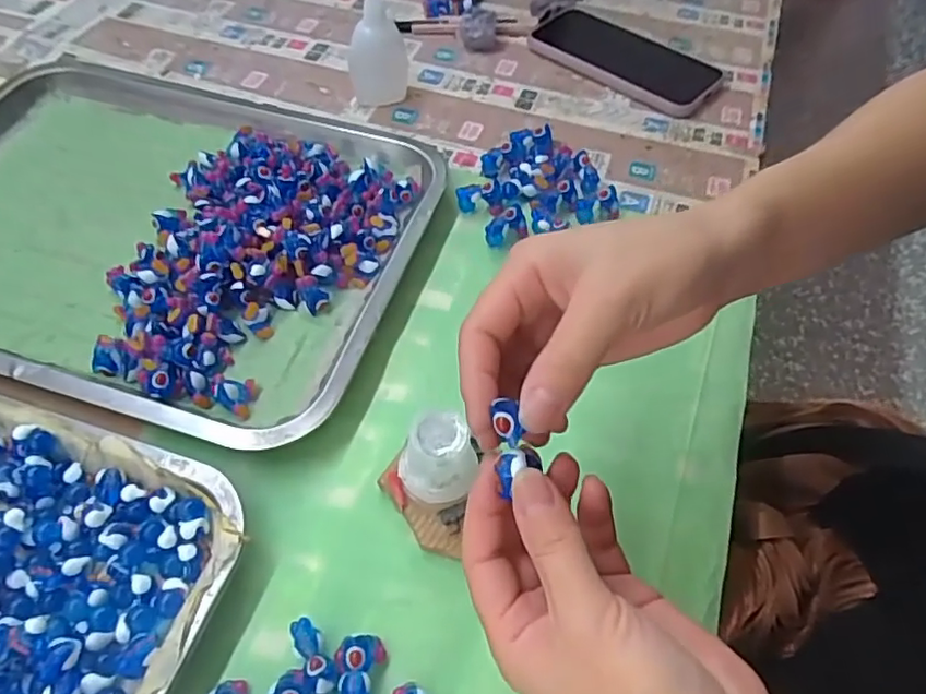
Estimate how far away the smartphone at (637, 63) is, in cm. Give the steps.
Edge pixels: (537, 23), (708, 99)
Physical size parallel to the image plane ~ 16.0 cm
Size in pixels = sqrt((708 - 537)**2 + (99 - 23)**2) = 187 px
Focal length ~ 640 px
Depth = focal length * physical size / size in pixels = 640 * 16.0 / 187 = 54.8 cm
